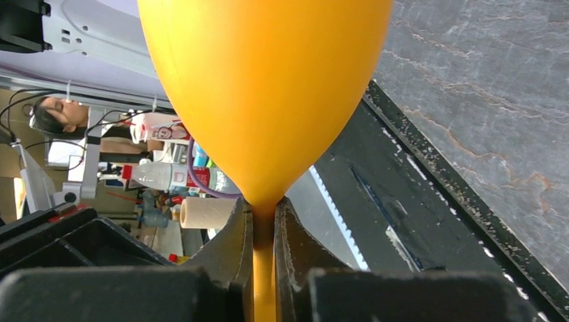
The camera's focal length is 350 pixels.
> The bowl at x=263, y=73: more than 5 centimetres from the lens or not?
Yes
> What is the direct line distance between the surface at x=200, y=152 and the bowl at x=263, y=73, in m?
0.923 metres
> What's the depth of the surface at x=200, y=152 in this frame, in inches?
38.7 inches
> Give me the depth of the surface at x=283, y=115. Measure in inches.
3.9 inches
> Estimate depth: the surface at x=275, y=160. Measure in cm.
11.1 centimetres
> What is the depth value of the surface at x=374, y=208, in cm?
37.4 centimetres
